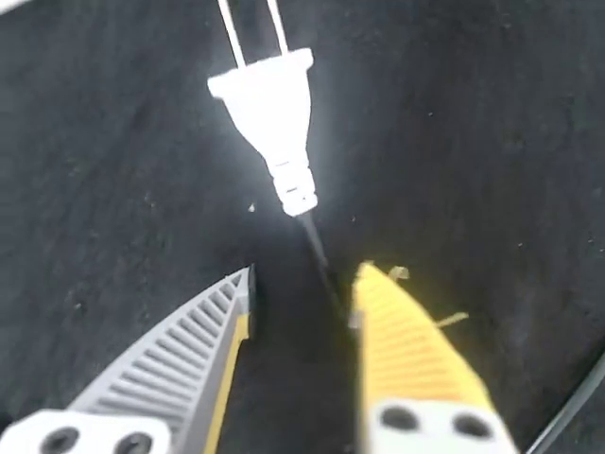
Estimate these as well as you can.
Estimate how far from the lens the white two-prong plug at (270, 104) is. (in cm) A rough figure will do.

The depth is 10 cm.

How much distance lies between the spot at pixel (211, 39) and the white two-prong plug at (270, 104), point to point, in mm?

21 mm

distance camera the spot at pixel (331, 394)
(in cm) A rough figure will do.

13 cm, roughly.

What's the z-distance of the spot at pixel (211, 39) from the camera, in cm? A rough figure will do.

Looks like 10 cm.

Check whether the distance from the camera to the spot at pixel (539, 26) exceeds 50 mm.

Yes

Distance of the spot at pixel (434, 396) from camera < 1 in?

No

